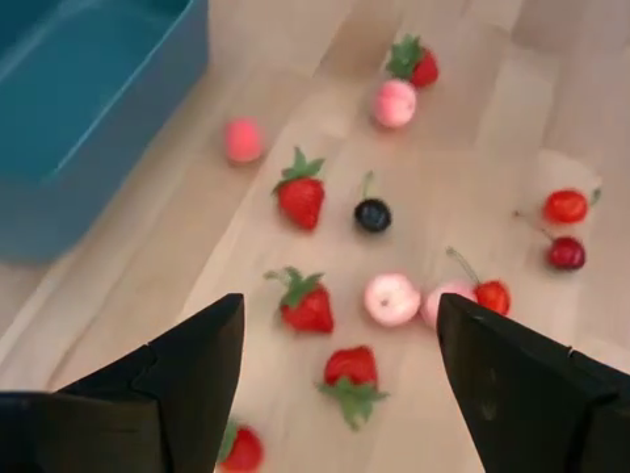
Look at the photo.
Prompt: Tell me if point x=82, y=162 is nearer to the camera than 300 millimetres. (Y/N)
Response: Y.

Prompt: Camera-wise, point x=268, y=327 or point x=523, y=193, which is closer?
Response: Point x=268, y=327.

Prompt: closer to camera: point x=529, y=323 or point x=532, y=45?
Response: Point x=529, y=323.

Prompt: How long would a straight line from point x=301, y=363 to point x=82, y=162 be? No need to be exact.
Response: 175 millimetres.

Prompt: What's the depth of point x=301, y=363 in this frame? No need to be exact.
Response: 260 millimetres.

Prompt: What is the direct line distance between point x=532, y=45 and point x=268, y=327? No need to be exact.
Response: 336 millimetres.

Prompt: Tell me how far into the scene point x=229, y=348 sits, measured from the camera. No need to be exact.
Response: 95 millimetres.

